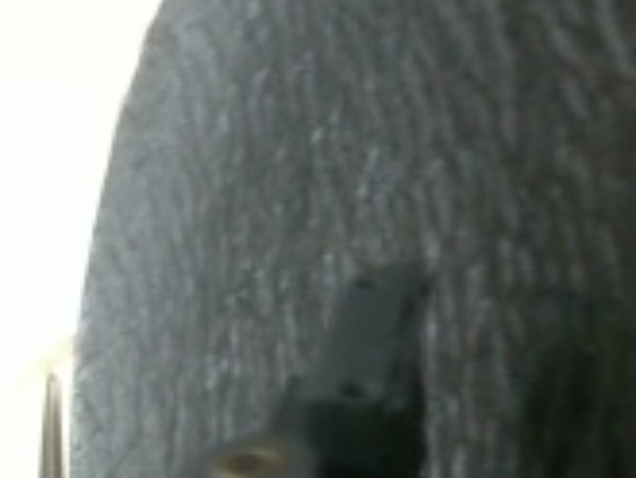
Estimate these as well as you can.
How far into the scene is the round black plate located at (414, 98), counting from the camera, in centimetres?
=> 14.6cm
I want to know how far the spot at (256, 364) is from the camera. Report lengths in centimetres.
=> 18.3cm
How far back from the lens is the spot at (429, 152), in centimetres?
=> 14.0cm
